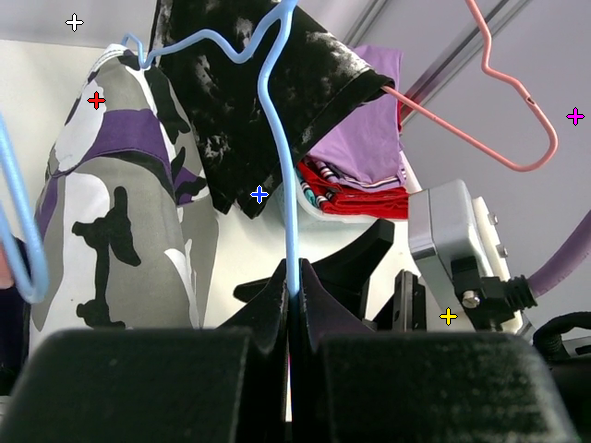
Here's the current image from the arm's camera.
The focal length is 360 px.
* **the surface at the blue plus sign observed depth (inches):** 15
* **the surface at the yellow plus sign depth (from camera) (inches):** 5
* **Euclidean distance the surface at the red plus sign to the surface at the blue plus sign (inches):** 7
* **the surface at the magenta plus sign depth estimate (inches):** 24
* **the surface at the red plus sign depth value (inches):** 10
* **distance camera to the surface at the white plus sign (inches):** 21
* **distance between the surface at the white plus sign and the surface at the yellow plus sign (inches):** 26
